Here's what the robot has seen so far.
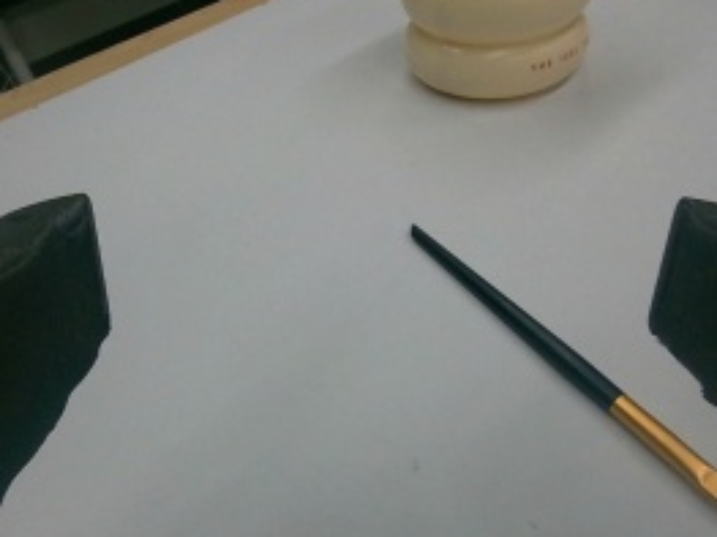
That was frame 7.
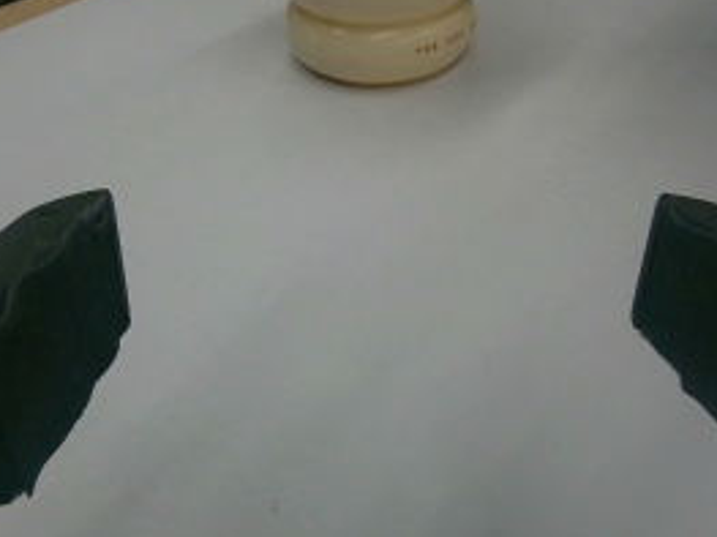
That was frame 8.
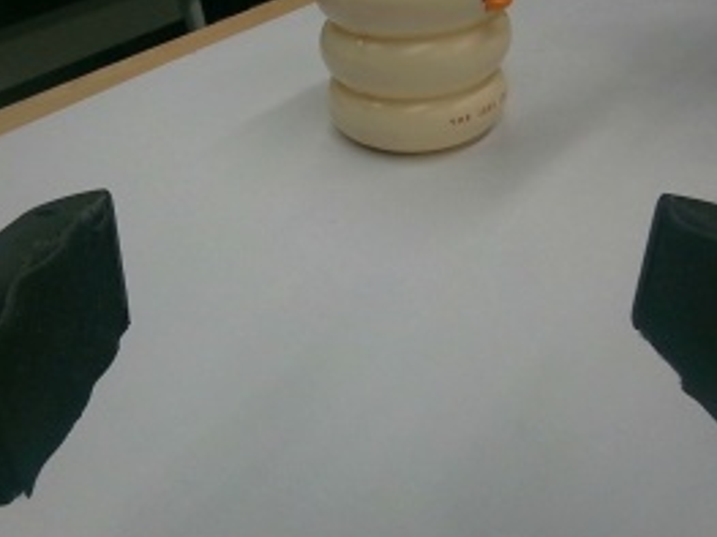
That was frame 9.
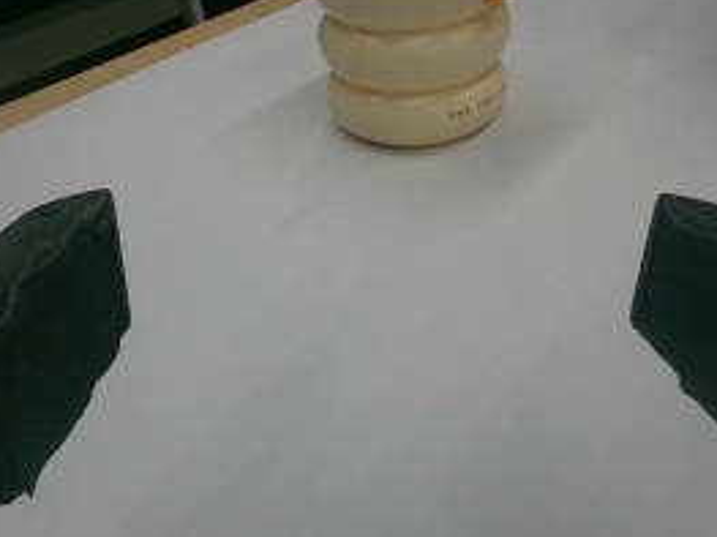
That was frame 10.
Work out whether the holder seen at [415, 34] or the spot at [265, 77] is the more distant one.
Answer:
The spot at [265, 77]
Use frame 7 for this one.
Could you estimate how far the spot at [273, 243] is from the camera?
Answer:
26.5 cm
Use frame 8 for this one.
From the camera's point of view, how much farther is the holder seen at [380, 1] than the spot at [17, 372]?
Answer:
20.1 cm
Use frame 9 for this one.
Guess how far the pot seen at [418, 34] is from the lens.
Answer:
28.0 cm
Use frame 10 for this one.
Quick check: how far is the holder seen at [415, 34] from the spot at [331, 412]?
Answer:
18.4 cm
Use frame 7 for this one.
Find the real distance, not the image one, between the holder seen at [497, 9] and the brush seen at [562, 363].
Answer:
18.3 cm
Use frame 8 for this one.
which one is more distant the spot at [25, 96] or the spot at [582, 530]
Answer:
The spot at [25, 96]
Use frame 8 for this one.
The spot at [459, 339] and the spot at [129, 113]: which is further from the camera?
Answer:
The spot at [129, 113]
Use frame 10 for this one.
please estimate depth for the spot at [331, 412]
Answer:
20.5 cm
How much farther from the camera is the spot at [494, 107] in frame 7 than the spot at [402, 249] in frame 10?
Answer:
6.1 cm
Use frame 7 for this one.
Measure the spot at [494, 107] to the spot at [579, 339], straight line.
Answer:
16.3 cm
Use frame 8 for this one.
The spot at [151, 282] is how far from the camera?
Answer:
21.8 cm
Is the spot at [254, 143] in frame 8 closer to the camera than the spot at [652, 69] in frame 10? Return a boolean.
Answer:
True
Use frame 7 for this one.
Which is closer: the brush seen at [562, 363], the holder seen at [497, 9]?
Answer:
The brush
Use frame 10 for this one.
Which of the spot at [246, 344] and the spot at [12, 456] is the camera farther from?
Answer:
The spot at [246, 344]
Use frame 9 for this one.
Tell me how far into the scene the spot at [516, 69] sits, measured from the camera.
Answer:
40.3 cm
